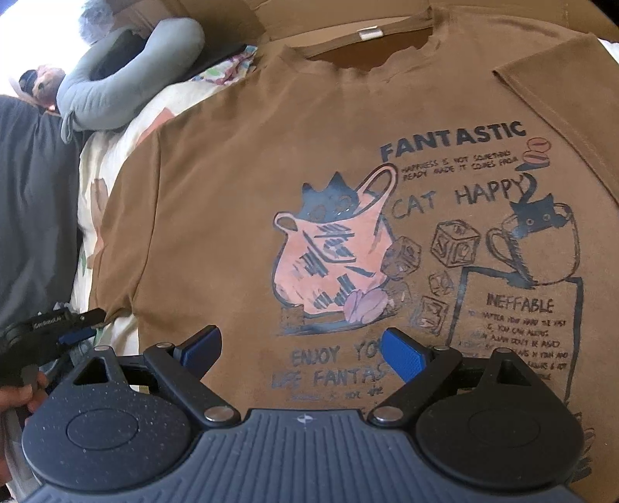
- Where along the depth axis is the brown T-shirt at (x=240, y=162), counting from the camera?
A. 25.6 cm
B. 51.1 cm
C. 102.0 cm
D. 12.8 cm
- A.
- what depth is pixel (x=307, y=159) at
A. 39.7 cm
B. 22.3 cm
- B.
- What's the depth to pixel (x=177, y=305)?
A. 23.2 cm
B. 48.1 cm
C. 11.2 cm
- A.
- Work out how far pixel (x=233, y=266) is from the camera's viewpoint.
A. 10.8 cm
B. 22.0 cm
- B.
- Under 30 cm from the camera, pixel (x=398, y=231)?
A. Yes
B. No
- A.
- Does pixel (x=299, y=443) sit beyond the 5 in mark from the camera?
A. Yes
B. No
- B.
